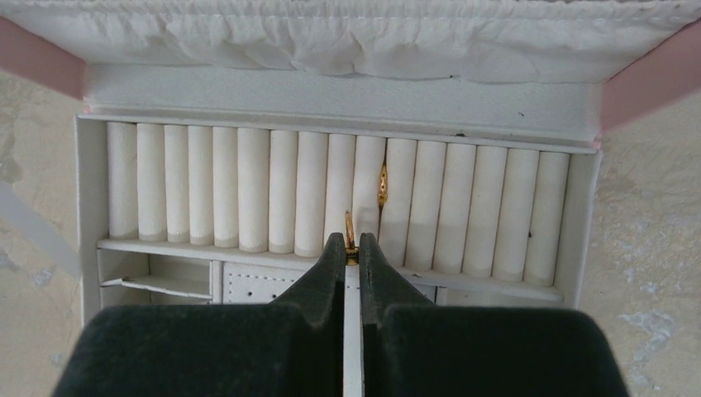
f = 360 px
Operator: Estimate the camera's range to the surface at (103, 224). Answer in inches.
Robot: 7.0
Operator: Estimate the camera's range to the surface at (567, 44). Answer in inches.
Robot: 4.0
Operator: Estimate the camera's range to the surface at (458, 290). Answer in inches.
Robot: 6.3
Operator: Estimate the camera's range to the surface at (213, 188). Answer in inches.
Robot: 6.9
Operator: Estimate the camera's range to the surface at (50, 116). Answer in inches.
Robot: 10.0
